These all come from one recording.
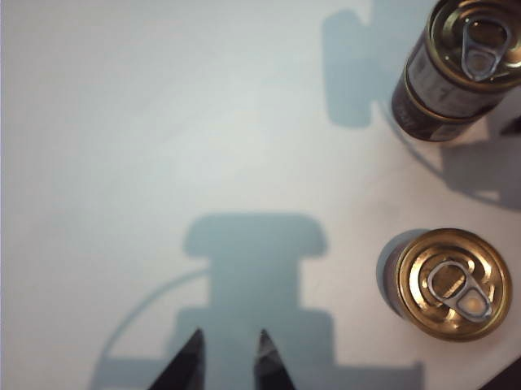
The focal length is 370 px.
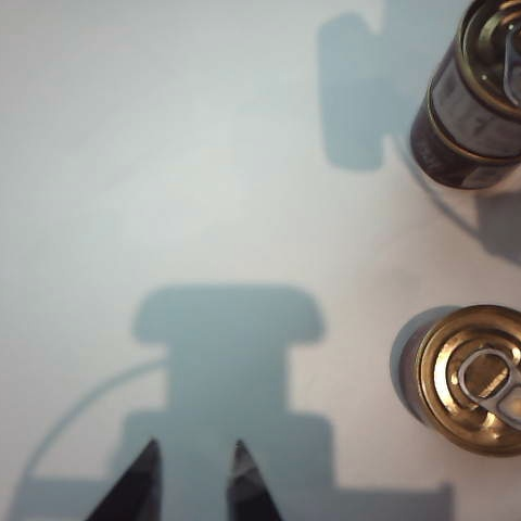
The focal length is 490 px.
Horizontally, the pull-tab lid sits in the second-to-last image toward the right.
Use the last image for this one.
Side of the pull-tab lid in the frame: right.
